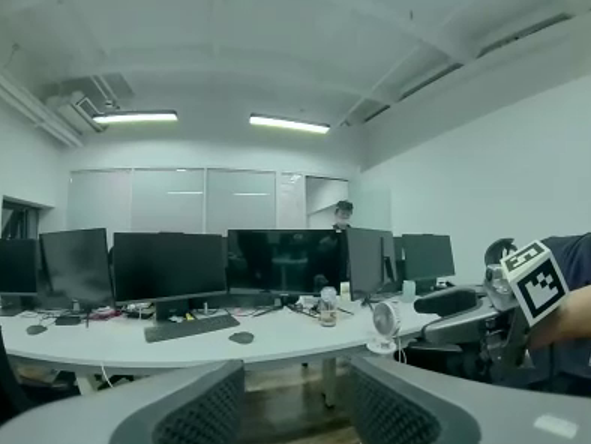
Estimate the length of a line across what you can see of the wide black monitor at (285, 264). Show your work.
Real size ~ 34.5 cm
Edge pixels: (285, 230), (285, 293)
Size in the image = 293 - 230 = 63 px
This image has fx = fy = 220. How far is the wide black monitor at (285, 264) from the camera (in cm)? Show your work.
Depth = focal length * real size / size in the image = 220 * 34.5 / 63 = 120.5 cm
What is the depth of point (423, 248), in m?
1.507
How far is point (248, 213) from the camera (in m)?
3.705
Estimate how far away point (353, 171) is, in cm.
426.2
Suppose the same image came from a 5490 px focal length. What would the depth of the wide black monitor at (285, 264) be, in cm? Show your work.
Depth = focal length * real size / size in the image = 5490 * 34.5 / 63 = 3006.4 cm
